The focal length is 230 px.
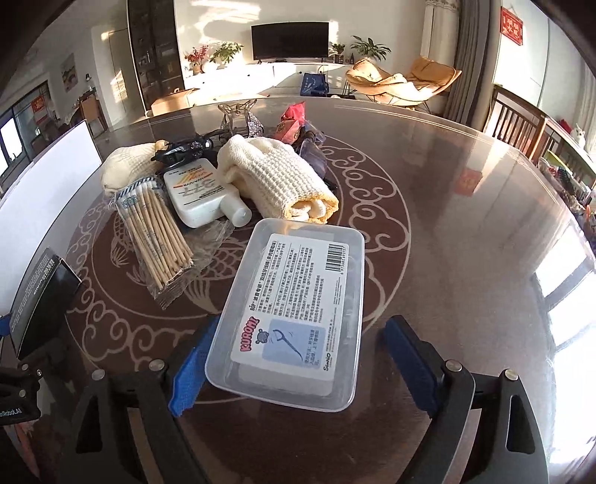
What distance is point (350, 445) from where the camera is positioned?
77 millimetres

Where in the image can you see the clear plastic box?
(294, 317)

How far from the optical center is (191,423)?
81 mm

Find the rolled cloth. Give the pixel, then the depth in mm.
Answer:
[279, 179], 135 mm

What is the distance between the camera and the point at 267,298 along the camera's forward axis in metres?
0.089

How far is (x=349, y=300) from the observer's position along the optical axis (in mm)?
89

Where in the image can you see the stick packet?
(157, 238)

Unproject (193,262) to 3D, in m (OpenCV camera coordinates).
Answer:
(-0.068, 0.004, 0.131)

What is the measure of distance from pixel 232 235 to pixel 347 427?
0.445ft

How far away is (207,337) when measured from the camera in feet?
0.269

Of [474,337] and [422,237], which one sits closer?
[474,337]

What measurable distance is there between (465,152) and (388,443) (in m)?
0.373

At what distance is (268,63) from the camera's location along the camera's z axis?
183.3 cm

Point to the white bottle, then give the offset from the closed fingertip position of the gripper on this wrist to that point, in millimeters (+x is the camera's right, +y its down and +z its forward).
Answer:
[197,197], offset (-78, -79, 23)

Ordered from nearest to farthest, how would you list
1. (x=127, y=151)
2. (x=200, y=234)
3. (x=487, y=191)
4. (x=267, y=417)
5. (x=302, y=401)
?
(x=302, y=401) < (x=267, y=417) < (x=200, y=234) < (x=127, y=151) < (x=487, y=191)

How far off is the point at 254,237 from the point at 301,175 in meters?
0.055

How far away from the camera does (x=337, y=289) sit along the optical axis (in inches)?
3.63

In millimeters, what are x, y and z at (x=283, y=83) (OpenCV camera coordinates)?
(-209, -1918, 2007)

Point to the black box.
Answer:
(41, 294)

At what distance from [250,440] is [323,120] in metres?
0.354

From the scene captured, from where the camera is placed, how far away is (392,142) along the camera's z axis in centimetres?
24.8

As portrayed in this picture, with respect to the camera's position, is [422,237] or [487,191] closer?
[422,237]
